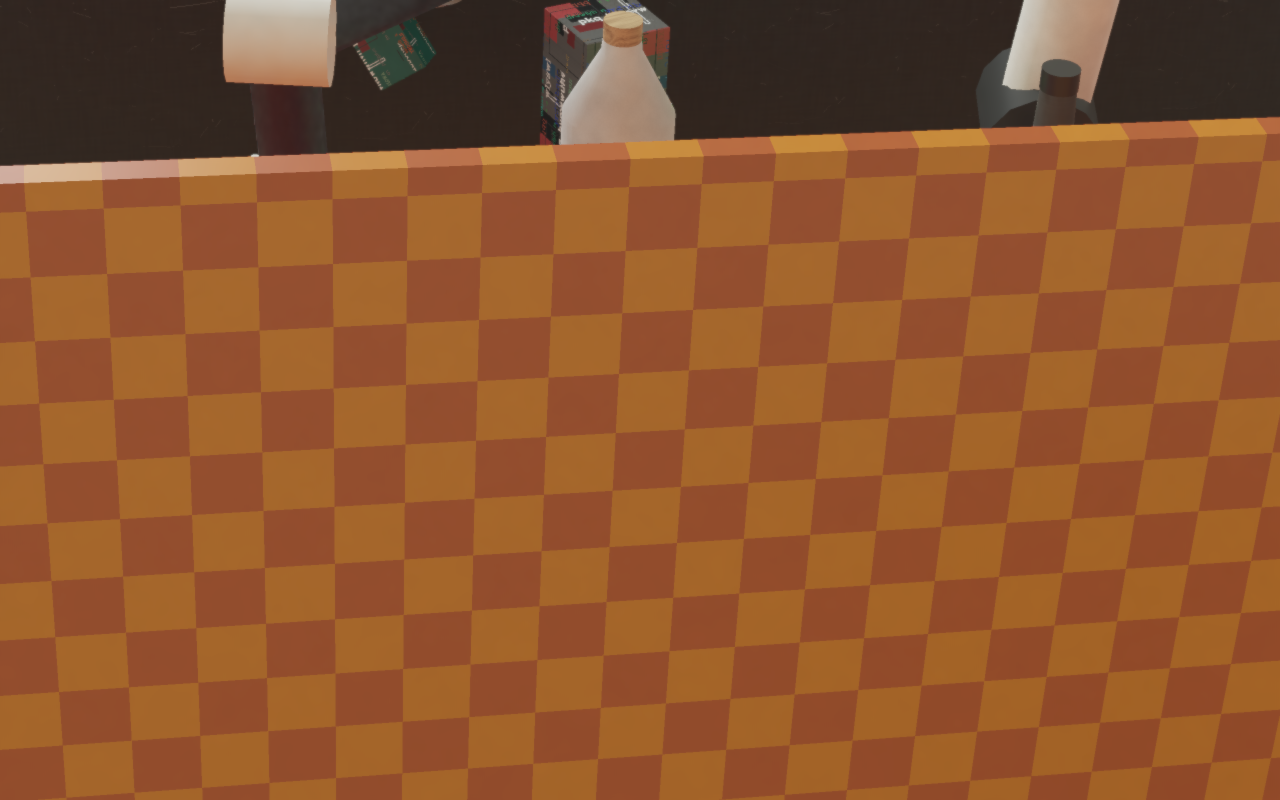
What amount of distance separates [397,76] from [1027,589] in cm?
99.1

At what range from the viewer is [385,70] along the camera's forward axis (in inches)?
107.76

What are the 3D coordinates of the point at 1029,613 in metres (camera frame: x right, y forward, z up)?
(0.251, 1.975, -0.137)

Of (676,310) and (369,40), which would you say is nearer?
(676,310)

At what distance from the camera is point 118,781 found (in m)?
1.924

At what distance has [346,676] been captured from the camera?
190.9 centimetres

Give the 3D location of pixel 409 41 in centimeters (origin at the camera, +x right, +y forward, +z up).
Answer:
(-20.4, 272.2, 31.8)

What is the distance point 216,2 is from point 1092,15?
0.834 metres

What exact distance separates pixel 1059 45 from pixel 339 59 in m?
0.742

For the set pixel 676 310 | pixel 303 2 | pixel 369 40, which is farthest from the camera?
pixel 369 40

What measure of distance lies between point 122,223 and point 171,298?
56mm

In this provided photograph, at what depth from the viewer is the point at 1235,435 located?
1.924 m

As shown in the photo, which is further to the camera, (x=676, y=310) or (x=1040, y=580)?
(x=1040, y=580)

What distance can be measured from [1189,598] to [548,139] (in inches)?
32.48

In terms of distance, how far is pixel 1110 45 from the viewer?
2966 mm

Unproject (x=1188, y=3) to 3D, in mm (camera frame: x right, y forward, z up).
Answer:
(528, 2955, 382)

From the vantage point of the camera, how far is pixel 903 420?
6.148ft

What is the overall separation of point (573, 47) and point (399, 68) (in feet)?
0.882

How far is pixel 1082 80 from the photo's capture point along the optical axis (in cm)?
243.0

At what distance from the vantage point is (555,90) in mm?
2566

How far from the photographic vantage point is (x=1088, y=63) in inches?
95.36

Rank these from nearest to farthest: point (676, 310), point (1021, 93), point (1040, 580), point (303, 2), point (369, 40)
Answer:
point (676, 310) → point (1040, 580) → point (303, 2) → point (1021, 93) → point (369, 40)
